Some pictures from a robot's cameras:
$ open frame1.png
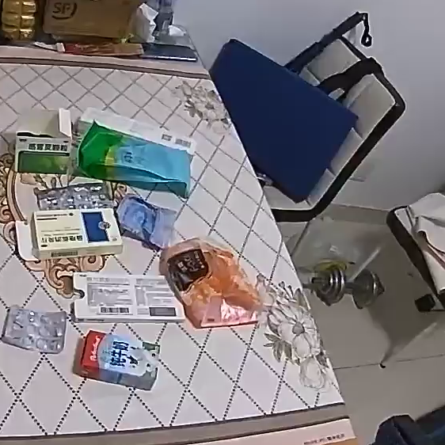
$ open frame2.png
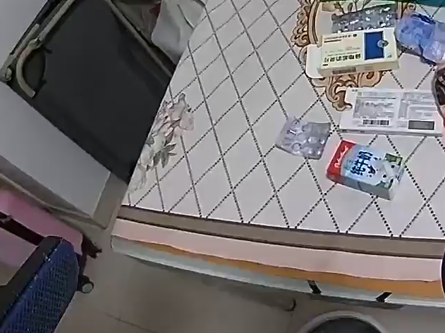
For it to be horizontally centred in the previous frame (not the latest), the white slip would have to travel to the right.
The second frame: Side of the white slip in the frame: right.
